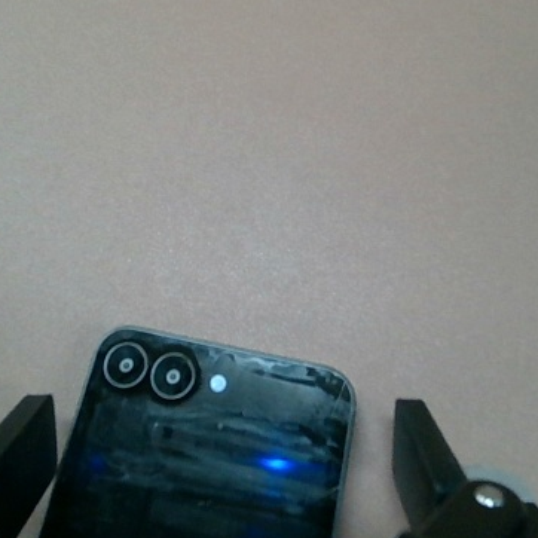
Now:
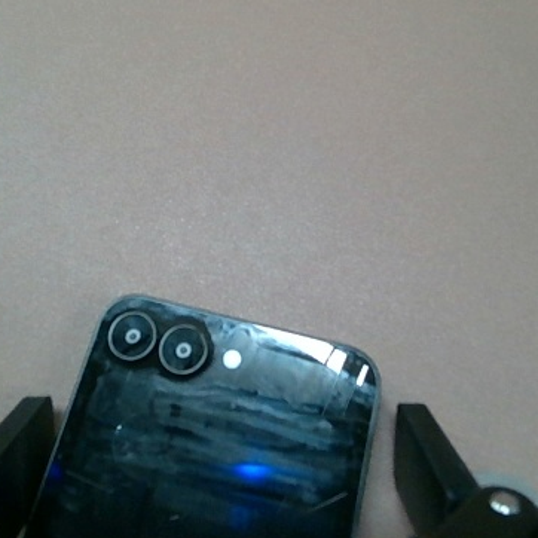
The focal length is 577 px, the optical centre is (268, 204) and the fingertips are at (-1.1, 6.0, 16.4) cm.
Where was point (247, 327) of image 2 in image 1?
[231, 353]
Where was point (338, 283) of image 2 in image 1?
[319, 303]
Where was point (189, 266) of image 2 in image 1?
[178, 294]
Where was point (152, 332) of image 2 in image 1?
[144, 360]
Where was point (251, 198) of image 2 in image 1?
[235, 227]
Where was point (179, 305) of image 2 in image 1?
[168, 334]
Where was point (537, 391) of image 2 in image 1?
[526, 390]
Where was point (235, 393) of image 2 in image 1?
[222, 415]
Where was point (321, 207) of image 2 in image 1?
[301, 232]
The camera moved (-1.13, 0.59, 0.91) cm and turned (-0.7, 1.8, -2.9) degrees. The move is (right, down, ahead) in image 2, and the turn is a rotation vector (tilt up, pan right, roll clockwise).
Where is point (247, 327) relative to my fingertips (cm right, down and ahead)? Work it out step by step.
In image 1: (231, 353)
Lens distortion: small
Without the rotation = (231, 353) rotated by (0.7, -1.8, 2.9) degrees = (206, 343)
Disparity in x = 206 - 247 = -41 px
Pixels from centre = 206 - 268 = -62 px
Depth = (focal length × move right - pixels from centre × move ahead) / disparity = (577 × (-1.13) - (-62) × 0.91) / (-41) = (-652.01 - (-56.42)) / (-41) = -595.59 / (-41) = 14.5 cm
Right of the camera = (x - centre x) × depth / focal length = (247 - 268) × 14.5 / 577 = -0.5 cm
Down from the camera = (y - centre y) × depth / focal length = (327 - 204) × 14.5 / 577 = 3.1 cm
Offset = (right, down, depth) - fingertips = (-0.5, 3.1, 14.5) - (-1.1, 6.0, 16.4) = (0.6, -2.9, -1.9) cm
Between the fingers? no
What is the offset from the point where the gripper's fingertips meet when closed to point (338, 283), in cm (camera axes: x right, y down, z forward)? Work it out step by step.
In image 1: (319, 303)
Lens distortion: small
Without the rotation = (319, 303) rotated by (0.7, -1.8, 2.9) degrees = (296, 298)
Disparity in x = 296 - 338 = -42 px
Pixels from centre = 296 - 268 = 28 px
Depth = (focal length × move right - pixels from centre × move ahead) / disparity = (577 × (-1.13) - 28 × 0.91) / (-42) = (-652.01 - 25.48) / (-42) = -677.49 / (-42) = 16.1 cm
Right of the camera = (x - centre x) × depth / focal length = (338 - 268) × 16.1 / 577 = 2.0 cm
Down from the camera = (y - centre y) × depth / focal length = (283 - 204) × 16.1 / 577 = 2.2 cm
Offset = (right, down, depth) - fingertips = (2.0, 2.2, 16.1) - (-1.1, 6.0, 16.4) = (3.1, -3.8, -0.3) cm
Between the fingers? no
